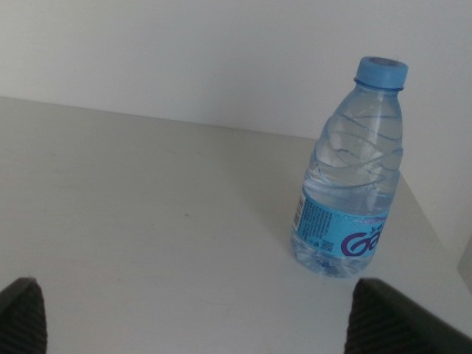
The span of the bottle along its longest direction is 16.0 centimetres.
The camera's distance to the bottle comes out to 34.7 centimetres.
